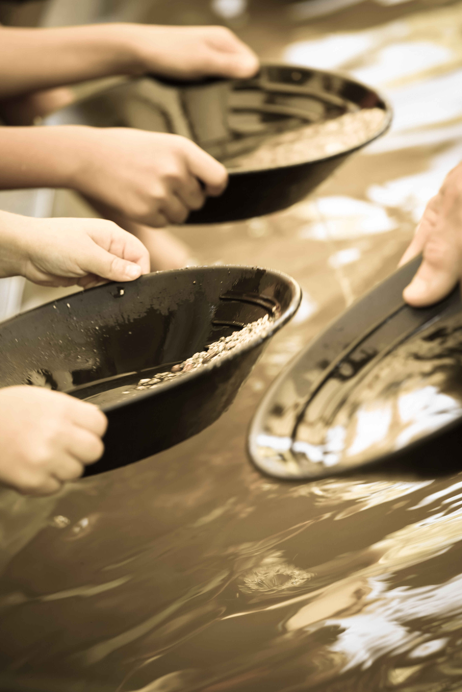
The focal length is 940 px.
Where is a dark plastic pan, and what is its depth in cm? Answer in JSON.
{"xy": [237, 126], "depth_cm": 82.5}
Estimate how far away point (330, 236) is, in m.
0.867
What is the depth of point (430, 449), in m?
0.511
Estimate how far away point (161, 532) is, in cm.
54.6
